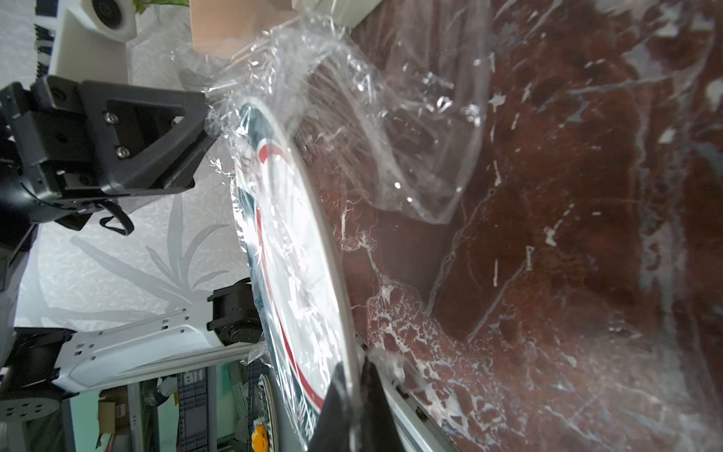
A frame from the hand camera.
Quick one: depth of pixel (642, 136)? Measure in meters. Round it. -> Around 0.10m.
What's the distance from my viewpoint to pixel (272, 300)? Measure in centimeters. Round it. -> It's 14cm away.
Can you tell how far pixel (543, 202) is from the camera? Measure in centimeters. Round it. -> Approximately 13cm.
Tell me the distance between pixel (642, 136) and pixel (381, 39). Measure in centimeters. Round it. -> That's roughly 23cm.
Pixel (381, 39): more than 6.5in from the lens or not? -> Yes.
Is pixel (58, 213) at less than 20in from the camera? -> Yes.
